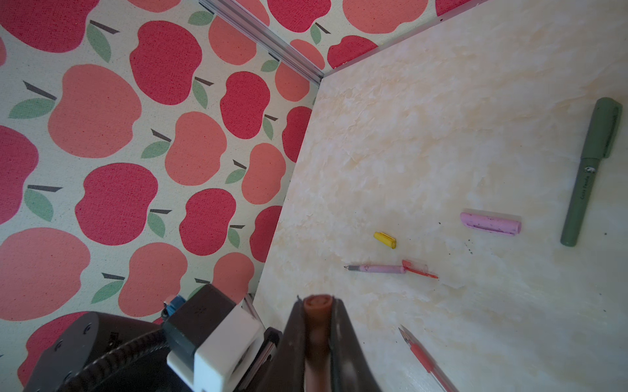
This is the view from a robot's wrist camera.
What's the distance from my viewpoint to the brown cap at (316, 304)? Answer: About 0.084 m
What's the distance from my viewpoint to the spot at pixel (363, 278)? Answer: About 0.384 m
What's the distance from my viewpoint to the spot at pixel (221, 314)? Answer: About 0.126 m
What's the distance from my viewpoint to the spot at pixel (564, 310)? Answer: About 0.203 m
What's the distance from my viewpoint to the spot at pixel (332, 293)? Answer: About 0.431 m
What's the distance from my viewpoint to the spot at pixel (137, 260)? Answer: About 0.551 m
